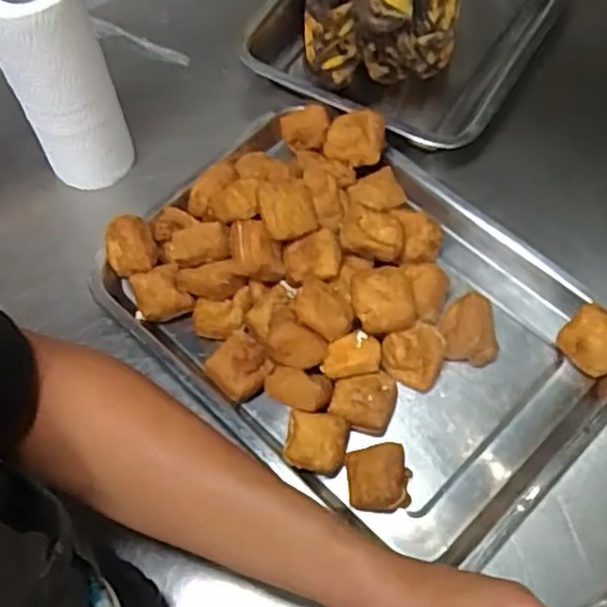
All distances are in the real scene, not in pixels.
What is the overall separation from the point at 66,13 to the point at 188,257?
0.713 feet

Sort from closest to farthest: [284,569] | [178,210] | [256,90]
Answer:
[284,569] < [178,210] < [256,90]

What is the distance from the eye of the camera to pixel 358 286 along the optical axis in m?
0.590

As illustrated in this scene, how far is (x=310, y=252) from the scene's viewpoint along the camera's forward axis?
23.84 inches

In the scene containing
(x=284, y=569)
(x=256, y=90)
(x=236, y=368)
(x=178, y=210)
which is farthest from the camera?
(x=256, y=90)

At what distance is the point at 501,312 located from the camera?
639mm

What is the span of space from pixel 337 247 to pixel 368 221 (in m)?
0.044

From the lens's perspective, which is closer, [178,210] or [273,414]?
[273,414]

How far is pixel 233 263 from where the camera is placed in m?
0.606

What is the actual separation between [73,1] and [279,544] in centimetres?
45.5

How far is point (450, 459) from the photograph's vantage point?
574 mm

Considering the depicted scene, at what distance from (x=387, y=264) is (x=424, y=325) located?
2.50 inches

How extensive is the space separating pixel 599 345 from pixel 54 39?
508mm

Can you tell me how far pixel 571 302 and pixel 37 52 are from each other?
0.497 metres

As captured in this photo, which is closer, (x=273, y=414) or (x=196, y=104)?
(x=273, y=414)

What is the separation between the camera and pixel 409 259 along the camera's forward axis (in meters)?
0.641

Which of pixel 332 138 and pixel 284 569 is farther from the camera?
pixel 332 138

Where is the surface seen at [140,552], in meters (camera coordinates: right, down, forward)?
(-0.129, 0.198, 0.543)

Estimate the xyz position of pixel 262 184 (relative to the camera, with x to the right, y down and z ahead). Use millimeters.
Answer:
(-35, -101, 606)

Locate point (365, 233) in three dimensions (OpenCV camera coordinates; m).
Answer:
(0.053, -0.061, 0.626)

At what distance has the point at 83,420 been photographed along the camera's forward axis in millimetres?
400

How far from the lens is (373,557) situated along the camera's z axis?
14.64 inches

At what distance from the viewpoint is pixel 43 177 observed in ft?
2.437
